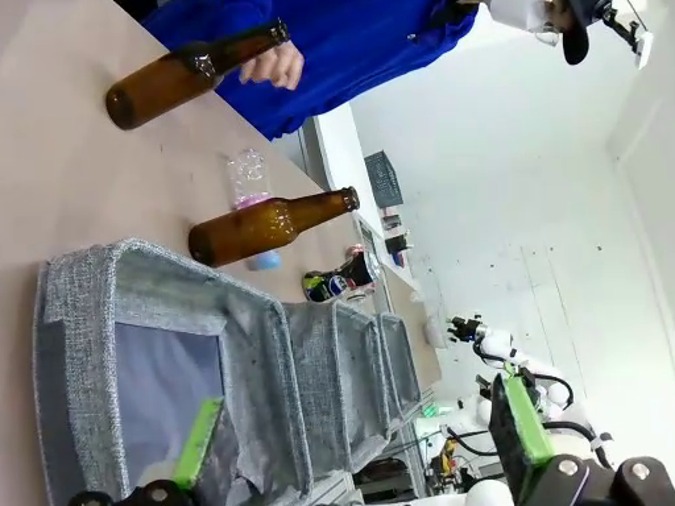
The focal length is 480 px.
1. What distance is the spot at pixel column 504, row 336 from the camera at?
Roughly 2.0 metres.
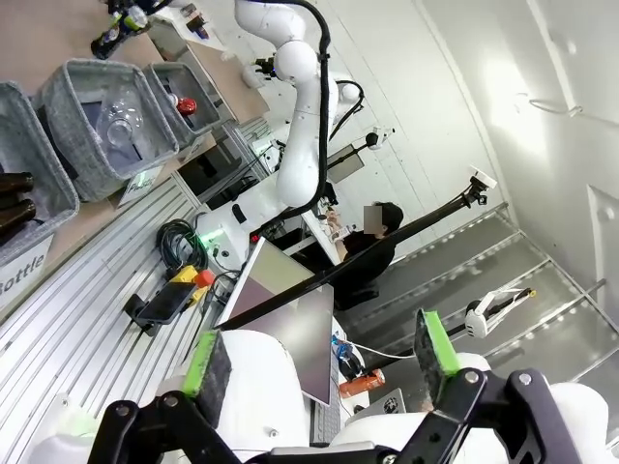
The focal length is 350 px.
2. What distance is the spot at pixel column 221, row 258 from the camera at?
Roughly 1.0 metres.
